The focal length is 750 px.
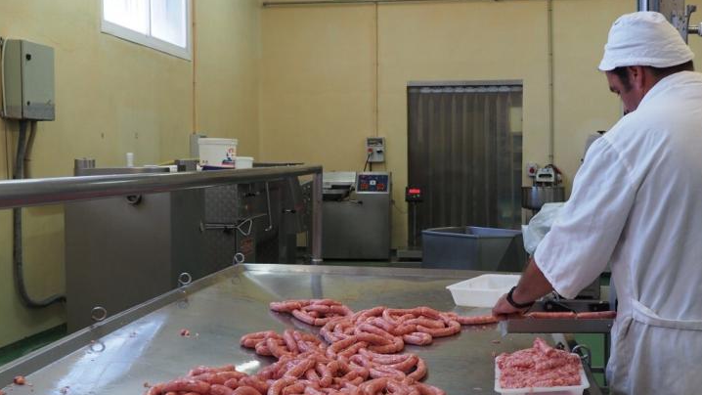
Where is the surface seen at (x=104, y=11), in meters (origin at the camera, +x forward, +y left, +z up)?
(5.34, 1.69, 1.28)

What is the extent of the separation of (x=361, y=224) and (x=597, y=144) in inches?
233

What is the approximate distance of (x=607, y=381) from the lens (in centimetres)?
174

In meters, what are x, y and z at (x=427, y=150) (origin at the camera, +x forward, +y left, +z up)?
(8.15, -0.84, 0.52)

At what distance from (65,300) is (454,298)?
3306mm

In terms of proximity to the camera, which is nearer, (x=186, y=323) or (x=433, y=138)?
(x=186, y=323)

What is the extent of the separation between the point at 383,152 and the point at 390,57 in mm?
1028

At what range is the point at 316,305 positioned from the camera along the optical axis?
2.35m

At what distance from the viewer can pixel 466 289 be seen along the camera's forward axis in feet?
8.06

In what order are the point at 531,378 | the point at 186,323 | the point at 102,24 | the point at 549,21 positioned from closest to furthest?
the point at 531,378
the point at 186,323
the point at 102,24
the point at 549,21

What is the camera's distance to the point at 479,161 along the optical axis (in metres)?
8.03

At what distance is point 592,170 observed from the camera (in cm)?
163

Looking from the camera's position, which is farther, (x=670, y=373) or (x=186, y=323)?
(x=186, y=323)

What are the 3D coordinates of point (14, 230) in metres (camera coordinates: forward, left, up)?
(4.48, 1.94, -0.19)

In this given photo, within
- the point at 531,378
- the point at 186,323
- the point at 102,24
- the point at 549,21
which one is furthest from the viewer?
the point at 549,21

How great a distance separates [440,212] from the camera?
814 centimetres

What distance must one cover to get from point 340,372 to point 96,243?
3.01 metres

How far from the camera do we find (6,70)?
434cm

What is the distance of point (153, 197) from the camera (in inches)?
168

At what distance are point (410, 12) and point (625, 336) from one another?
22.5 feet

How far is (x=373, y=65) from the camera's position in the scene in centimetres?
819

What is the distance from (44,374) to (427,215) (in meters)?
6.55

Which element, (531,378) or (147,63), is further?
(147,63)
